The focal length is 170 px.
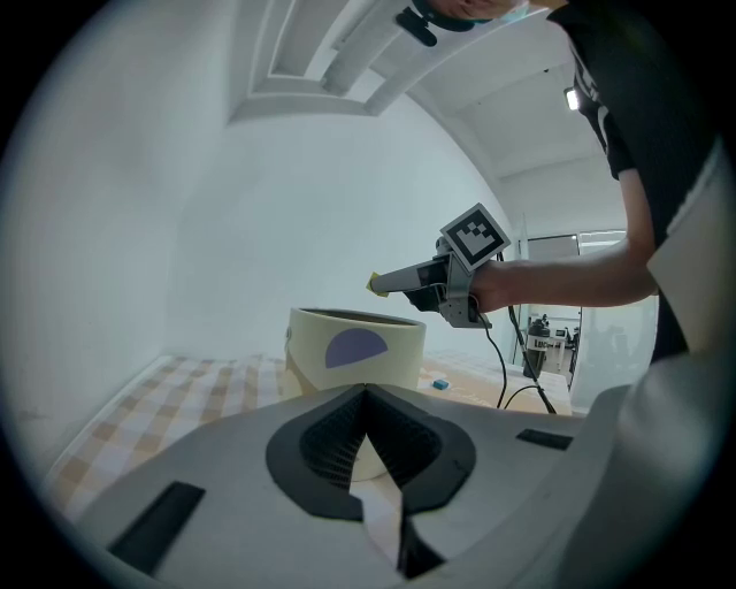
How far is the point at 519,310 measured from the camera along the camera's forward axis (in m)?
2.018

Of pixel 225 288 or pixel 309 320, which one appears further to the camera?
pixel 225 288

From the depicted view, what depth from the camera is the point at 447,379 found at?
484 millimetres

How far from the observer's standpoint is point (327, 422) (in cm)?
6.5

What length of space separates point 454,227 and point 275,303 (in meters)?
0.457

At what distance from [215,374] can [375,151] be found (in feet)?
3.075

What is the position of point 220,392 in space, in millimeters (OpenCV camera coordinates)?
(-262, 177, 228)

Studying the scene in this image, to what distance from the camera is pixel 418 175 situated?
77.9 centimetres

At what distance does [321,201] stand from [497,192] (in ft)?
9.295

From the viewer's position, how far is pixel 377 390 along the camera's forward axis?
94 millimetres

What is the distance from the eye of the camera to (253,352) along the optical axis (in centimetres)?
41.2

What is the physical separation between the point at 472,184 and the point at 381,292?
1.539 meters

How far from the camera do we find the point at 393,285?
249 mm

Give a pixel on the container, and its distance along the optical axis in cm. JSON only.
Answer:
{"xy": [352, 352], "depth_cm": 14.3}

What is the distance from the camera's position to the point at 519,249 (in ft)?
6.769

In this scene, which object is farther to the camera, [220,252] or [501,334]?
[501,334]

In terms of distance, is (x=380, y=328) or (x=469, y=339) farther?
(x=469, y=339)

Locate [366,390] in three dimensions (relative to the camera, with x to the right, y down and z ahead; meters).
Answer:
(-0.001, 0.058, 0.095)
